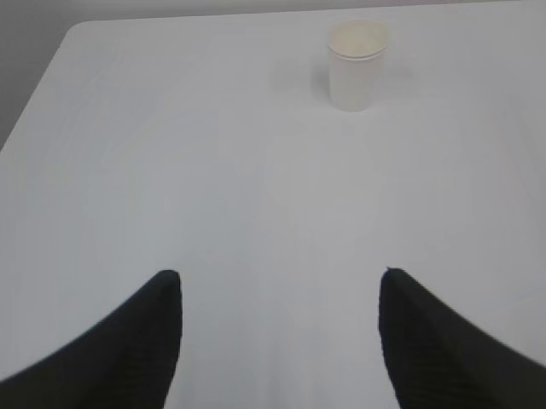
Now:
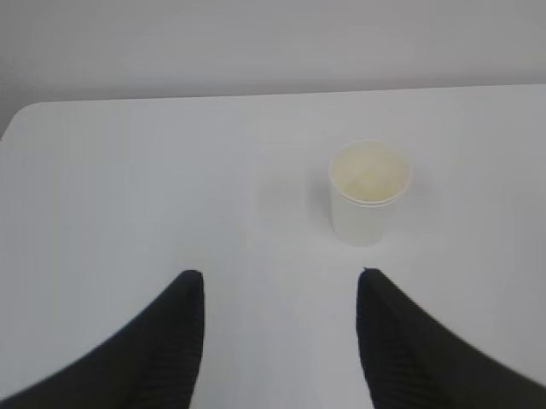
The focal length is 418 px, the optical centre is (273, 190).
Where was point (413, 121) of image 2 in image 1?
[401, 24]
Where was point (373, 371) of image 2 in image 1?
on the gripper
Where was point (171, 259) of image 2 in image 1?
[202, 119]
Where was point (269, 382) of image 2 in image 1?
[280, 189]
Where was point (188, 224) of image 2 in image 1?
[214, 97]
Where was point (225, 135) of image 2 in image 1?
[243, 38]
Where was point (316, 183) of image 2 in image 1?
[319, 69]
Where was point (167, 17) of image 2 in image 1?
out of view
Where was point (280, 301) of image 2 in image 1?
[288, 143]
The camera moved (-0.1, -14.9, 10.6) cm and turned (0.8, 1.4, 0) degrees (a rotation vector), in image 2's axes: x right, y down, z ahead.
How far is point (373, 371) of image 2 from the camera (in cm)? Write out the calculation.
In image 1: it moves with the camera, so can't triangulate
Depth ≈ 10.2 cm
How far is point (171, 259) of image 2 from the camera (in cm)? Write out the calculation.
In image 1: (202, 119)
Lens distortion: small
Without the rotation = (202, 119) rotated by (-0.8, -1.4, 0) degrees = (192, 125)
Disparity in y = 125 - 259 = -134 px
Pixels from centre = 125 - 190 = -65 px
Depth = (focal length × move down - pixels from centre × move ahead) / disparity = (418 × (-14.9) - (-65) × 10.6) / (-134) = (-6228.2 - (-689)) / (-134) = -5539.2 / (-134) = 41.3 cm
